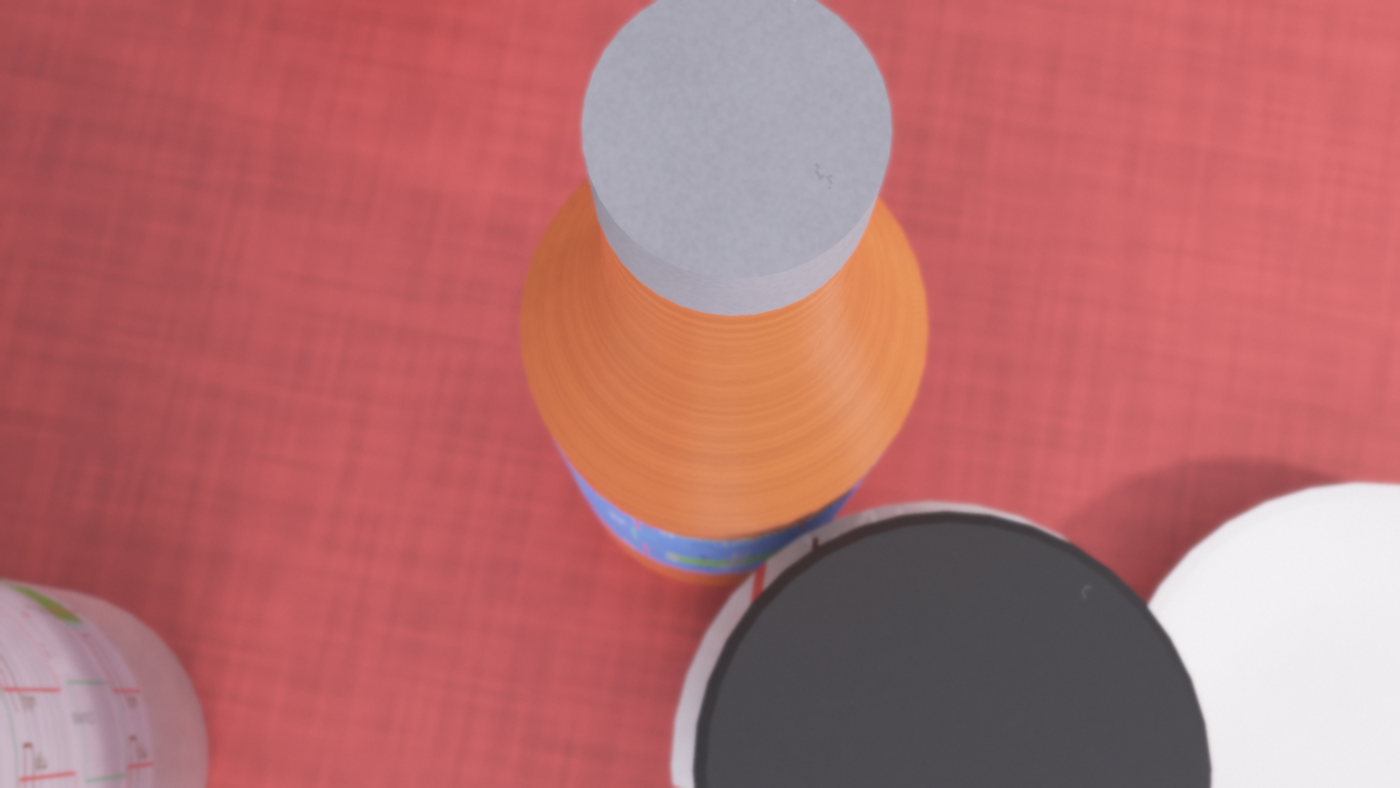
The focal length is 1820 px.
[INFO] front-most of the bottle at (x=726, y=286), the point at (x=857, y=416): the bottle at (x=726, y=286)
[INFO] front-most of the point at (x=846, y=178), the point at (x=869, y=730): the point at (x=846, y=178)
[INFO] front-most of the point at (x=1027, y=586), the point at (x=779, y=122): the point at (x=779, y=122)
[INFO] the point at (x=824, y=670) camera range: 10.3 inches
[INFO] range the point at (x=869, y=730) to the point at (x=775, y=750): 0.5 inches
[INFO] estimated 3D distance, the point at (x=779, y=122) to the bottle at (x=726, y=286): 0.7 inches
